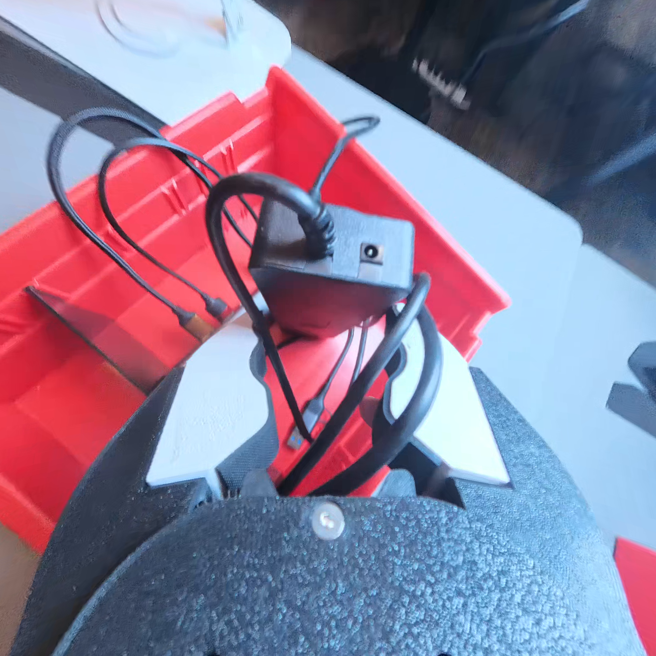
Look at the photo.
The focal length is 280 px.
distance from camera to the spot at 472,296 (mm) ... 185
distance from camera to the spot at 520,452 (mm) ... 65
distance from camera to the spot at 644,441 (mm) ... 333
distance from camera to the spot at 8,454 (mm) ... 168
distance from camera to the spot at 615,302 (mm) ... 355
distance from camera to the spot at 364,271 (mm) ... 78
